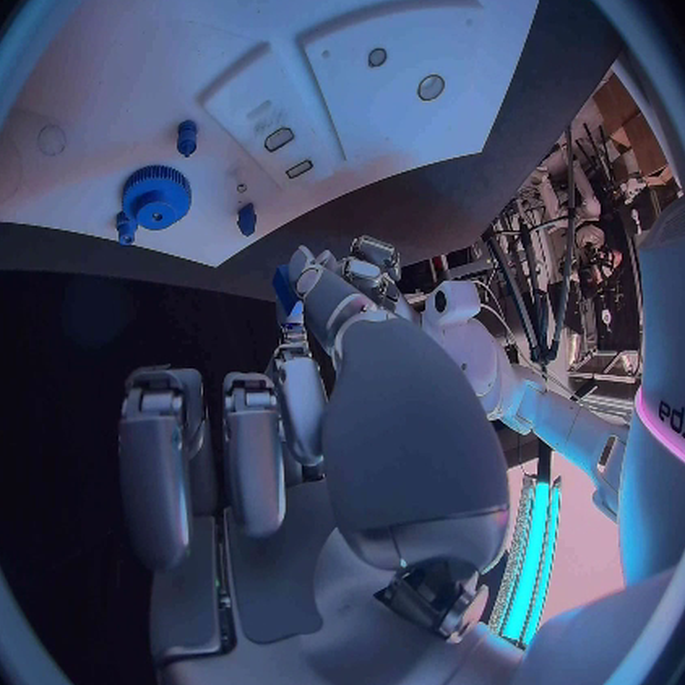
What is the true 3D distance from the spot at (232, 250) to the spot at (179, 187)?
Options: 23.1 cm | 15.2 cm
15.2 cm
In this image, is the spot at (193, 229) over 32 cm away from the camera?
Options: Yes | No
No
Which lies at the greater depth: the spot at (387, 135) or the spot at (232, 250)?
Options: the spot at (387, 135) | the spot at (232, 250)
the spot at (232, 250)
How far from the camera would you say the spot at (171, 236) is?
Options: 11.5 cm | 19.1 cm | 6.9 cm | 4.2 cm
19.1 cm
